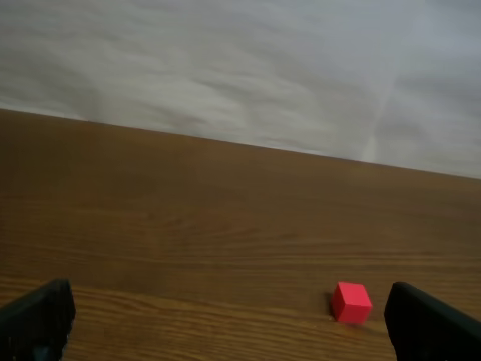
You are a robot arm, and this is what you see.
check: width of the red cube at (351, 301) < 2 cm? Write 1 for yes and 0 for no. 0
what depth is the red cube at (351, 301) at Estimated at 300 mm.
